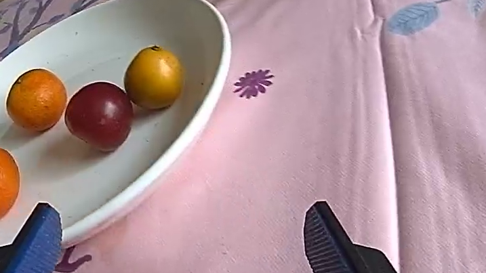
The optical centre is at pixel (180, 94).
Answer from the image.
[request] Assuming the axes x right, y down, z forward, what is the location of the dark red plum in centimeters relative to the camera?
[reply] (-4.9, 0.8, 23.5)
